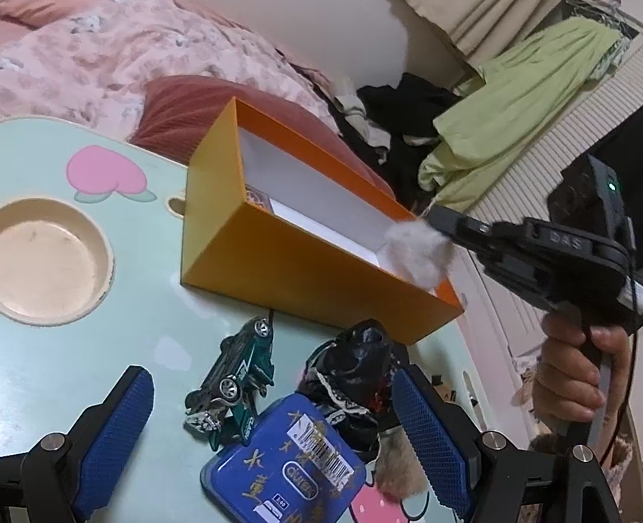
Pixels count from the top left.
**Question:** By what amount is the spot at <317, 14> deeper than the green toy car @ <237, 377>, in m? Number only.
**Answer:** 0.914

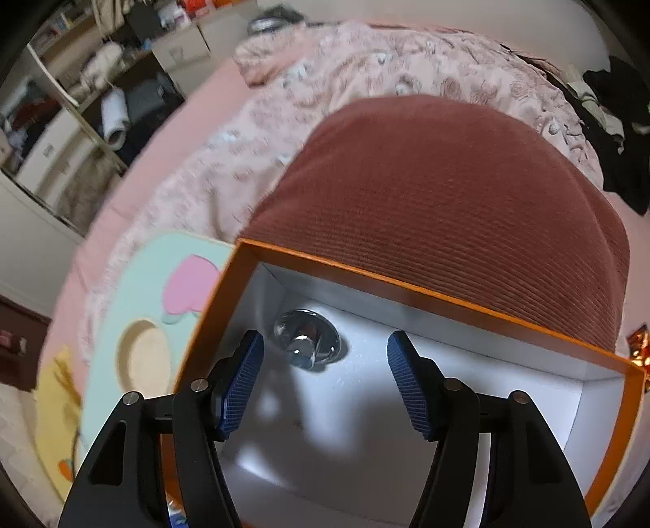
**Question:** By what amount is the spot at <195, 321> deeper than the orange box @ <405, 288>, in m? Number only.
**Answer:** 0.067

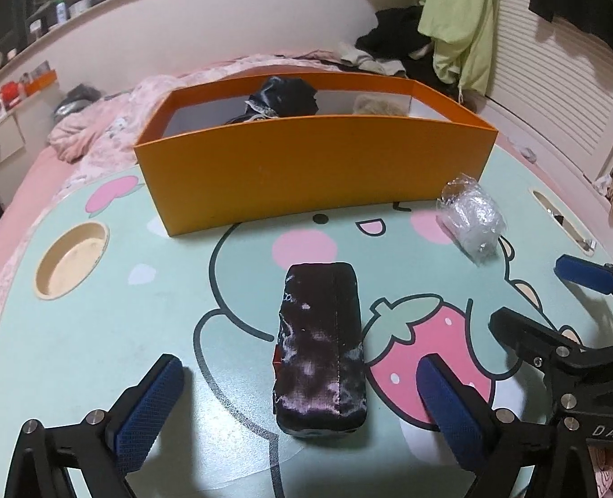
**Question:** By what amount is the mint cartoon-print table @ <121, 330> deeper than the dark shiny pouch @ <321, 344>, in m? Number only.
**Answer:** 0.038

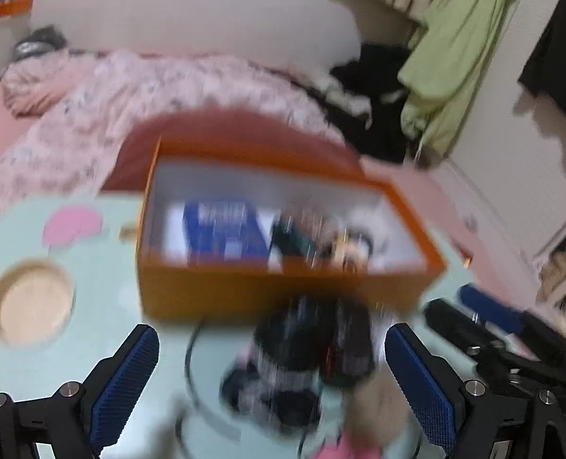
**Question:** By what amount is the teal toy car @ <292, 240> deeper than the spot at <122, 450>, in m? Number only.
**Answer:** 0.135

